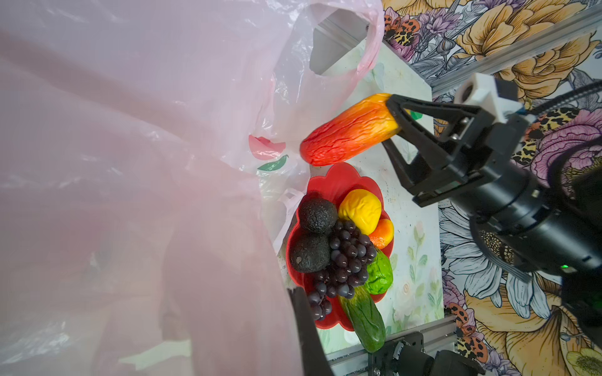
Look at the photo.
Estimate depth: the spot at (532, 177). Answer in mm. 180
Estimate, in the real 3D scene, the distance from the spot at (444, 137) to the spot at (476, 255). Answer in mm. 654
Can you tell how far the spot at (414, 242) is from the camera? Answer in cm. 56.1
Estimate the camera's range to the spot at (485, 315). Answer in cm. 60.3
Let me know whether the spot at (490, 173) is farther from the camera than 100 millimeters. Yes.
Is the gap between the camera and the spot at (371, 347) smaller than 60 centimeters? Yes.
